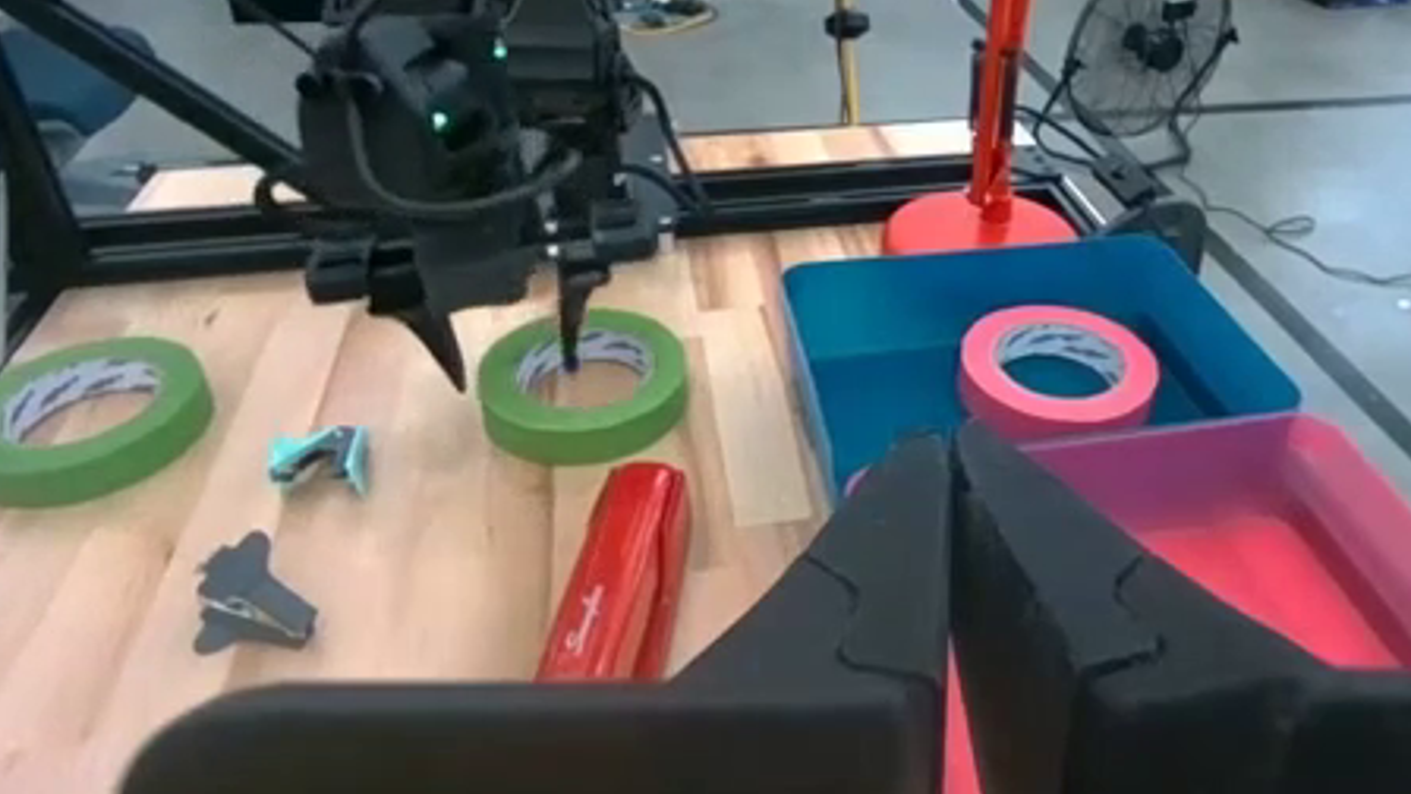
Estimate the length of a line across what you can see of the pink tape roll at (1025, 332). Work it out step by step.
Real span: about 11.7 cm
Edges: (962, 373), (1157, 373)
Span in the image = 1157 - 962 = 195 px
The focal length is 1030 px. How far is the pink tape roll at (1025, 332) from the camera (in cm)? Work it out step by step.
Distance = focal length * real span / span in the image = 1030 * 11.7 / 195 = 61.8 cm
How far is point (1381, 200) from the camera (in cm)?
268.8
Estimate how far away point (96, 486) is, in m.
0.532
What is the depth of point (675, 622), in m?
0.477
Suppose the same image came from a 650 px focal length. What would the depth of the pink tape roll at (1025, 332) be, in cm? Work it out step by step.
Distance = focal length * real span / span in the image = 650 * 11.7 / 195 = 39.0 cm
